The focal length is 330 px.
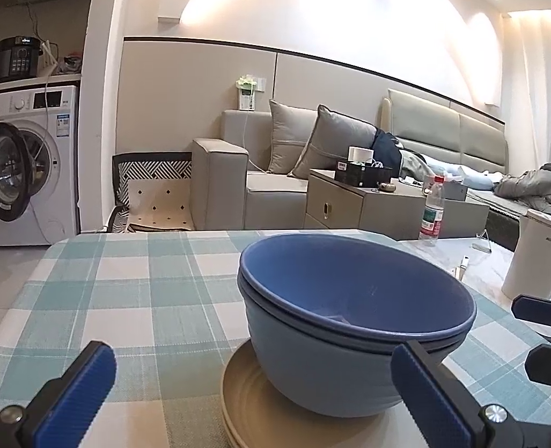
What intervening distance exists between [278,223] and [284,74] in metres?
1.173

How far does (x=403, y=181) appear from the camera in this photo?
1.407m

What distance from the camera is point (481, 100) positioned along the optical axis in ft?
9.384

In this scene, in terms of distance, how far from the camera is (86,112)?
135.4 cm

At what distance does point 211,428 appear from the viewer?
0.674 ft

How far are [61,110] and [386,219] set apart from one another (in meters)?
1.501

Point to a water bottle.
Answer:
(431, 215)

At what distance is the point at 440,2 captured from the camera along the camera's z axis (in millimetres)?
2330

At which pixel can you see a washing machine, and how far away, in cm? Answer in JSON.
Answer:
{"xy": [26, 170], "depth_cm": 109.5}

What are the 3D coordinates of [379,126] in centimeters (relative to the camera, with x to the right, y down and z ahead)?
(84.1, -78.8, 248.3)

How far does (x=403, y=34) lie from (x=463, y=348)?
2842 mm

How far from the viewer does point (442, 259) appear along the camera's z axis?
88.6cm

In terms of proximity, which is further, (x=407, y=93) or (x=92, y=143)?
(x=407, y=93)

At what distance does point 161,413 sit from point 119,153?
2.065 m

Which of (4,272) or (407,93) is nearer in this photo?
(4,272)

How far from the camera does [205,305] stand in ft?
1.217

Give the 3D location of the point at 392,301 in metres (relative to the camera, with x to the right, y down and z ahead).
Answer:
(0.101, 0.064, 0.263)

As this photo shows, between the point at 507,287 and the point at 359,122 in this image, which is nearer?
the point at 507,287

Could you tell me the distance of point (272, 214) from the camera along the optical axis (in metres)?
1.578

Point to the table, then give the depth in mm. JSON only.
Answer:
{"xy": [127, 304], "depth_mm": 352}

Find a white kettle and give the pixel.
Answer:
[543,255]
